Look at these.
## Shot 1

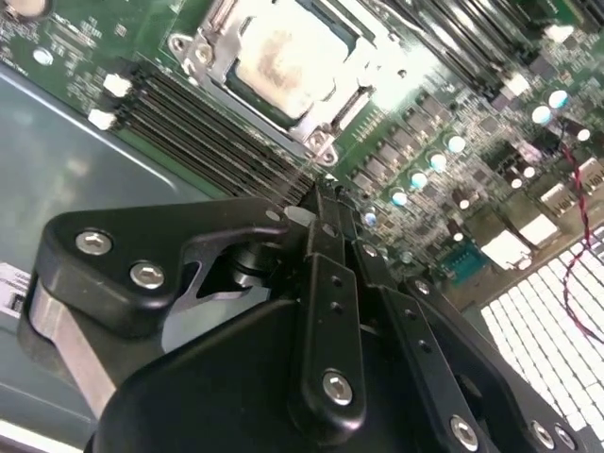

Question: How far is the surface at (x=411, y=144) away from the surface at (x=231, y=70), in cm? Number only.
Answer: 9.9

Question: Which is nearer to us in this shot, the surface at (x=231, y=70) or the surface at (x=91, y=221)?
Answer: surface at (x=91, y=221)

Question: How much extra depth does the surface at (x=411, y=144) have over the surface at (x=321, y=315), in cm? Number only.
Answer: 12.0

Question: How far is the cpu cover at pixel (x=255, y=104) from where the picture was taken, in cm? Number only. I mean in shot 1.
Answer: 18.9

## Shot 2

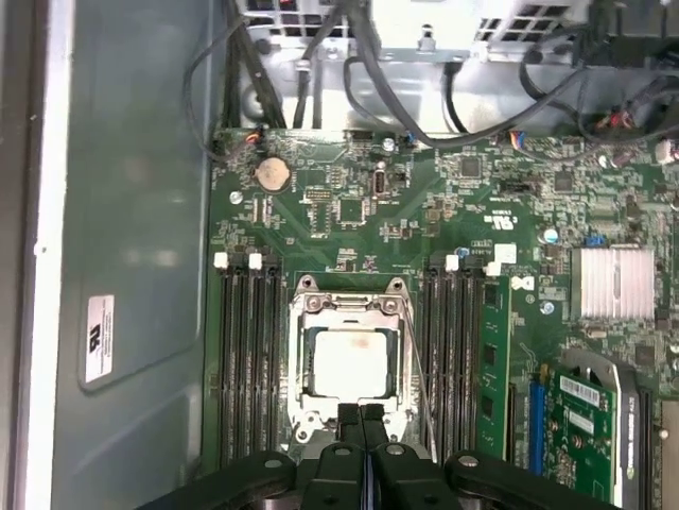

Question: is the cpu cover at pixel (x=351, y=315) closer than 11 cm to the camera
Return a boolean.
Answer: false

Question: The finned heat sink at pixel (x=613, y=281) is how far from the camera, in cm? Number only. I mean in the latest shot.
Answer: 24.8

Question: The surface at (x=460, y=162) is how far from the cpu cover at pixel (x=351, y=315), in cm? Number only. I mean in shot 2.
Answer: 11.7

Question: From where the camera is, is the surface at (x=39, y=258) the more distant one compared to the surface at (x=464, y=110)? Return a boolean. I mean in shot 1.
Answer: false

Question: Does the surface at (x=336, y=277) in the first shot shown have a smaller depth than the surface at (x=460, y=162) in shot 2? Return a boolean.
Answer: true

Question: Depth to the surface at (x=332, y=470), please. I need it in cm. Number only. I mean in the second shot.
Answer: 10.3

